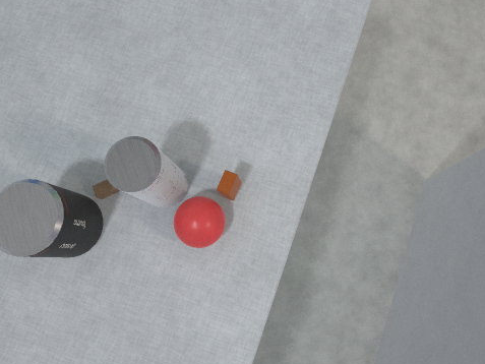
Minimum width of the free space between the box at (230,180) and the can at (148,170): 43 mm
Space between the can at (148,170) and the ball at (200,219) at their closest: 10 mm
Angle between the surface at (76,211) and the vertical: 0 deg
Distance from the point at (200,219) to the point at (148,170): 93 mm
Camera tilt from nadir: 11 deg
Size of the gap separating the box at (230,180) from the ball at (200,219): 10 mm
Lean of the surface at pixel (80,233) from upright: 0 deg
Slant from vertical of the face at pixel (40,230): 90 deg
